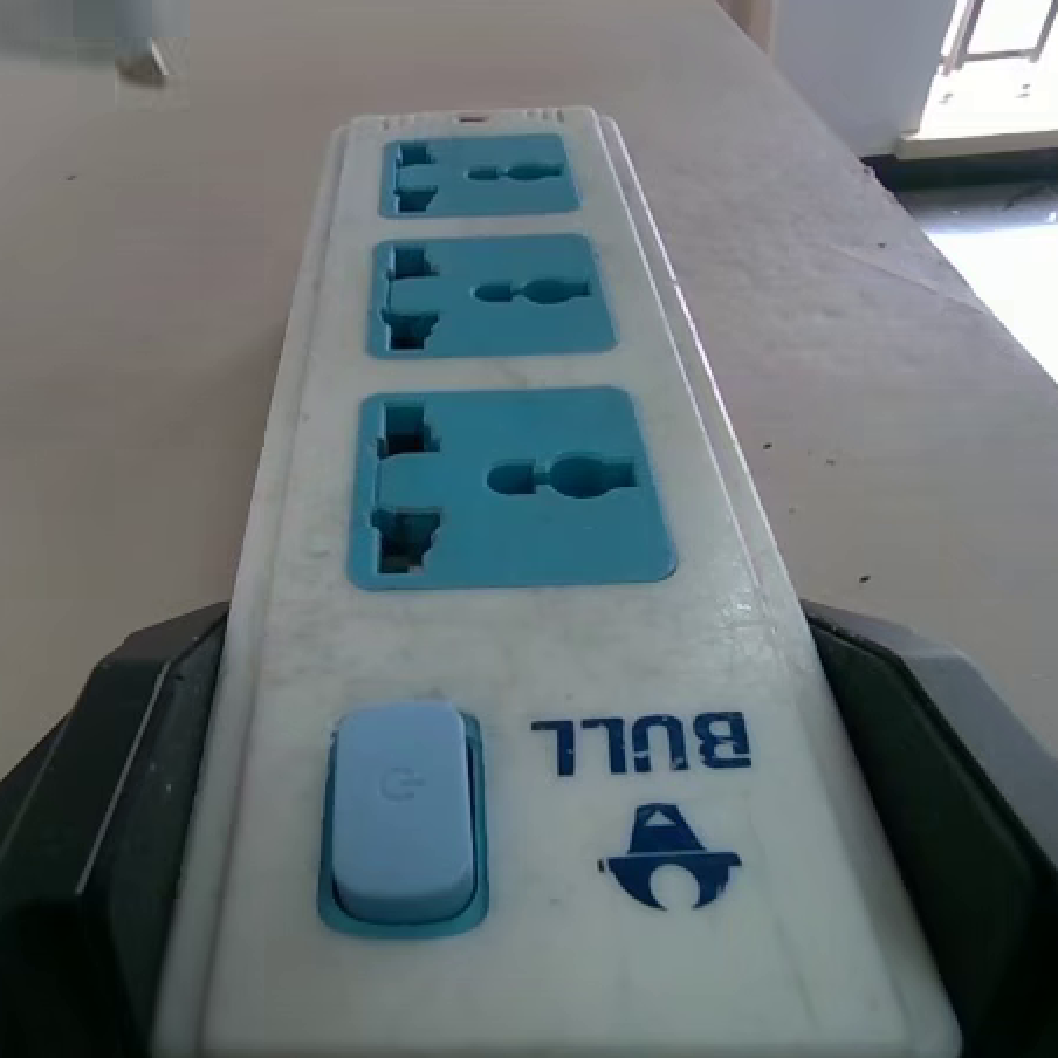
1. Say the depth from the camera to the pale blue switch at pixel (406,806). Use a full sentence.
The distance from the camera to the pale blue switch at pixel (406,806) is 7.2 cm.
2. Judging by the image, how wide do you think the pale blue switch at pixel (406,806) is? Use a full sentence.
The real width of the pale blue switch at pixel (406,806) is roughly 1.1 cm.
